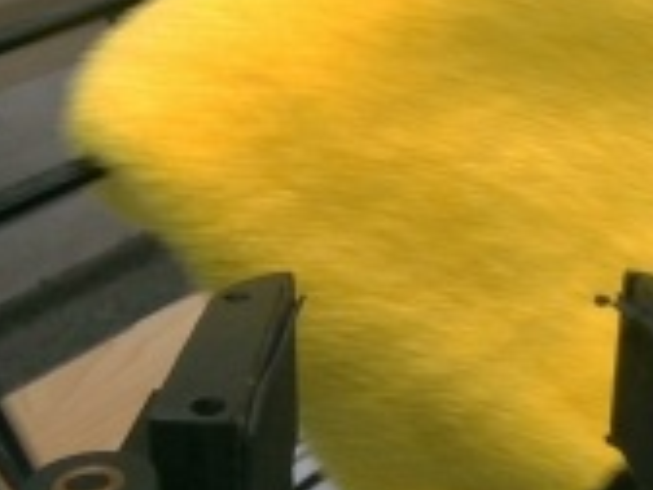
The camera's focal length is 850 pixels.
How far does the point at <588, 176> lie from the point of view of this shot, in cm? Roughly 15.3 cm.
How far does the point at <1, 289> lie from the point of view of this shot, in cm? Roughly 151.5 cm.
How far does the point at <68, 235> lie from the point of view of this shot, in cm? Roughly 163.3 cm.
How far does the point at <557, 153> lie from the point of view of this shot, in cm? Roughly 15.3 cm.
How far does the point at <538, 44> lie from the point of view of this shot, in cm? Roughly 15.0 cm.
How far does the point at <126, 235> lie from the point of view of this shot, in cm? Roughly 162.3 cm.
